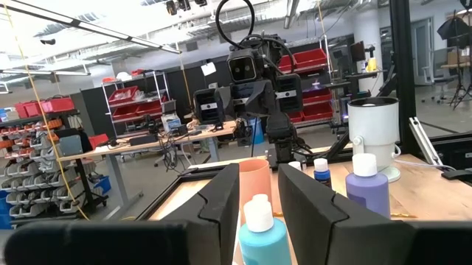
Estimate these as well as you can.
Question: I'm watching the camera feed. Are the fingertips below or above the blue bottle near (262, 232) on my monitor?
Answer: above

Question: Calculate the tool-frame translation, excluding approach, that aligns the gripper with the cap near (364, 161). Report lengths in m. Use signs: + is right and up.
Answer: (0.149, -0.078)

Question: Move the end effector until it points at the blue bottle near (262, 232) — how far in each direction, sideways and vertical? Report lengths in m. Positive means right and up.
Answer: (0.014, -0.112)

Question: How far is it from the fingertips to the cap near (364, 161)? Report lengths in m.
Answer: 0.241

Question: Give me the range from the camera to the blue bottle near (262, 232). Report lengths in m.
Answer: 0.230

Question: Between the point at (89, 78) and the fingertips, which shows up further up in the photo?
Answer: the point at (89, 78)

